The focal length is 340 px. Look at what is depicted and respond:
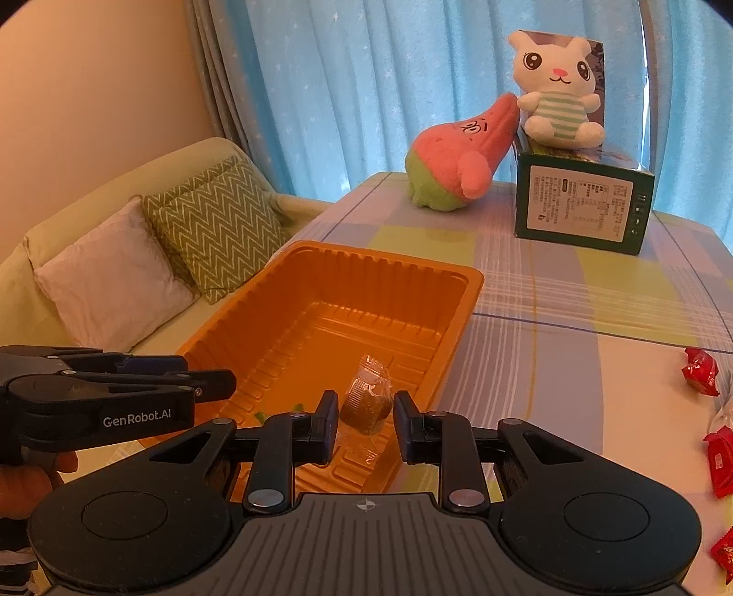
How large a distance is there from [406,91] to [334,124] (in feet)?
1.193

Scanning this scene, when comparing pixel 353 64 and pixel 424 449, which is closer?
pixel 424 449

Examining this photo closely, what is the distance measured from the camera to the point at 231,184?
102.3 centimetres

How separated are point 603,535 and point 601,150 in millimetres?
556

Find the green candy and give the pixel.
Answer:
(259,417)

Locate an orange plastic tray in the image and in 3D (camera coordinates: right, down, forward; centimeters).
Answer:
(472, 284), at (9.2, -2.8, 28.7)

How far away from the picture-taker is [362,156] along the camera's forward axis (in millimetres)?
1014

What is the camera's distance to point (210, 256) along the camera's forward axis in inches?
39.47

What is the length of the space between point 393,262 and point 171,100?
145.3 cm

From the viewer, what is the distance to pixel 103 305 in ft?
2.653

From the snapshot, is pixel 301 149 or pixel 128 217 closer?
pixel 128 217

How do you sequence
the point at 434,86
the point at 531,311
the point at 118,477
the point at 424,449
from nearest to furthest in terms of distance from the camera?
the point at 118,477
the point at 424,449
the point at 531,311
the point at 434,86

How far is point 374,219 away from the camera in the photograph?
546 mm

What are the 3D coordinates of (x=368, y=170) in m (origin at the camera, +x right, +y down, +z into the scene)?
(0.008, -0.475, 1.038)

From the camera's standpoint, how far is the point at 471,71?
0.649 metres

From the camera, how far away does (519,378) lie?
0.928 ft

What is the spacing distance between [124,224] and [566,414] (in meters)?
1.176

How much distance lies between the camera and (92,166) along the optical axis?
2.944ft

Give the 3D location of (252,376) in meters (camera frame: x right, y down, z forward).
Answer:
(-0.113, 0.058, 0.326)
